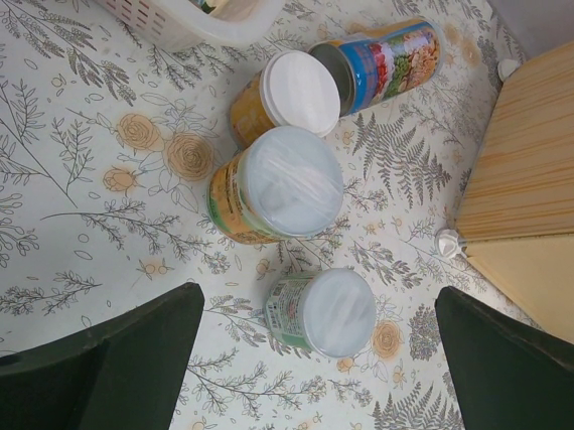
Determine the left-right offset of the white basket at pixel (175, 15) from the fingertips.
Left 7.5 centimeters
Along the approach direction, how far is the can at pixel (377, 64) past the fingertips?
~25.8 centimeters
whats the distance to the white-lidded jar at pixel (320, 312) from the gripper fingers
~13.9 centimeters
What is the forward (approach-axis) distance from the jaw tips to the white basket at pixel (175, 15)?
~14.5 centimeters
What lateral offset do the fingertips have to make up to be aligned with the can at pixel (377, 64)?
Right 5.0 centimeters
